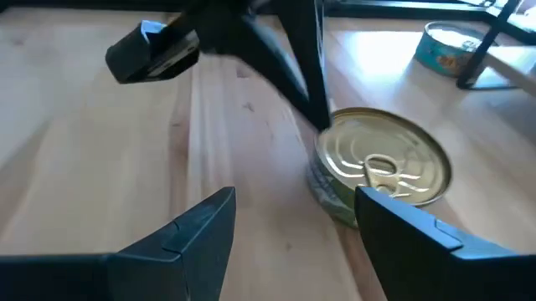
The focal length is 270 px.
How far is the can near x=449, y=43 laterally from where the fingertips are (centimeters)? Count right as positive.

+19.4

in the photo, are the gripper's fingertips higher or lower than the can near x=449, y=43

lower

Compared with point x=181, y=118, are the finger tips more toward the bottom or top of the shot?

bottom

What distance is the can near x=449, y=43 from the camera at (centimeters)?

31.4

